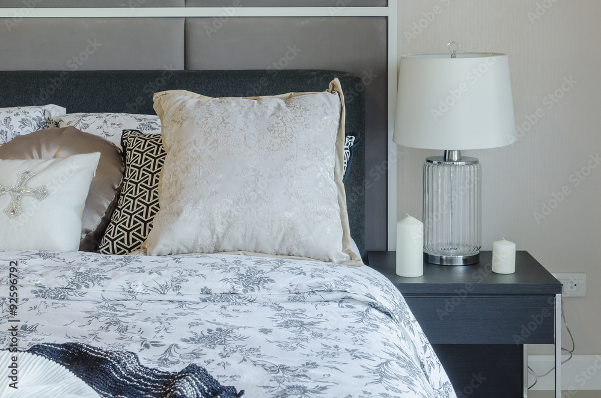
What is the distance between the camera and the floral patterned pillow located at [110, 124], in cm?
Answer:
252.1 centimeters
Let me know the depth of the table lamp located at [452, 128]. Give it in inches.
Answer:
93.3 inches
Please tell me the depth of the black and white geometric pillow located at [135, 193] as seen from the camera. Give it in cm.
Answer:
230.0 centimeters
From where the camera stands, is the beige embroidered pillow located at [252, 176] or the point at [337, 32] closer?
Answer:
the beige embroidered pillow located at [252, 176]
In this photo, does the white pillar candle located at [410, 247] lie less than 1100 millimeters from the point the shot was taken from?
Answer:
no
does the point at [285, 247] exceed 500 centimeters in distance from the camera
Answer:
no
